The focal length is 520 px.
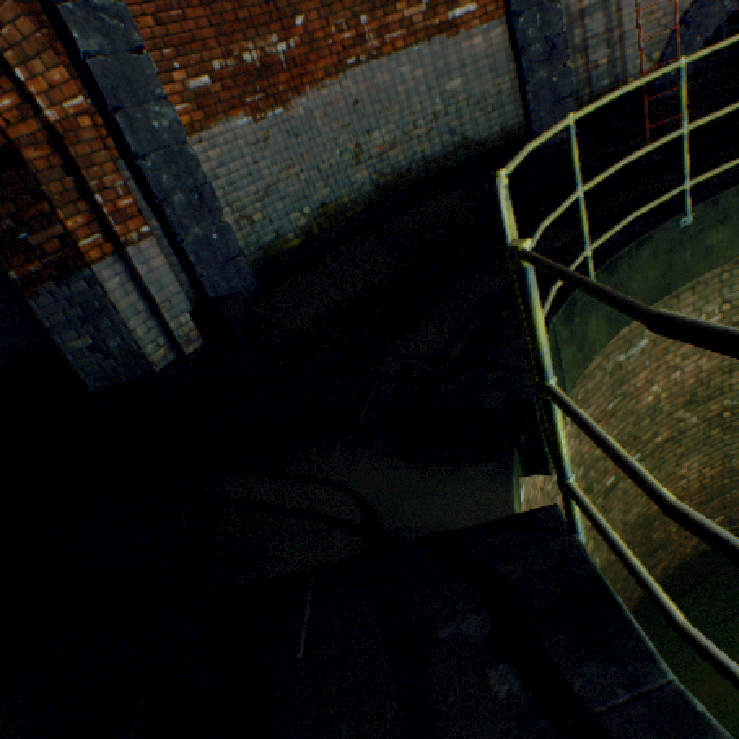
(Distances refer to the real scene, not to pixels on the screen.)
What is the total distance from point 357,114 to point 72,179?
3698 mm

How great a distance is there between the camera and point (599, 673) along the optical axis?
1.60 m

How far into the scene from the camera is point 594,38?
25.4 feet

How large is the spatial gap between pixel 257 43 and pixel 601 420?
18.2 feet

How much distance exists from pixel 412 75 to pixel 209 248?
3.80 m

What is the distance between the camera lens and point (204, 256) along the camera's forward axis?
539 centimetres

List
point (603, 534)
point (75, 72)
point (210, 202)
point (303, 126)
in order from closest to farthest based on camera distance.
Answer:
point (603, 534) < point (75, 72) < point (210, 202) < point (303, 126)

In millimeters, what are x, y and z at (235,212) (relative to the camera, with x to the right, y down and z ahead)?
(-1496, -1696, 5953)

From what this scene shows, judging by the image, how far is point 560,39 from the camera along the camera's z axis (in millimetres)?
7517

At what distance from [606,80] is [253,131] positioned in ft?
17.1

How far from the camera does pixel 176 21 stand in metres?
5.46

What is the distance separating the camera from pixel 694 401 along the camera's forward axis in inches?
250

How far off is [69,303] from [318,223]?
3.12 m

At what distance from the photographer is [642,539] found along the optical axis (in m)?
6.71

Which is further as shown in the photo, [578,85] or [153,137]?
[578,85]

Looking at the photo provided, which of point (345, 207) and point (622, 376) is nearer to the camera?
point (622, 376)

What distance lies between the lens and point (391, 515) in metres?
3.11

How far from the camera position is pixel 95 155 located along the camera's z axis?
4.62 metres

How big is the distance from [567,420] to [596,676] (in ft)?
12.4

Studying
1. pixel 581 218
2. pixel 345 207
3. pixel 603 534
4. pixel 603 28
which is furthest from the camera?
pixel 603 28

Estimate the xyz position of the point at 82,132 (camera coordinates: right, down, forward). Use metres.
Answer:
(-2.41, -1.94, 4.55)

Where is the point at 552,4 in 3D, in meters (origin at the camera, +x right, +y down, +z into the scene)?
(2.35, -4.67, 7.35)

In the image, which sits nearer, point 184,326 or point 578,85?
point 184,326
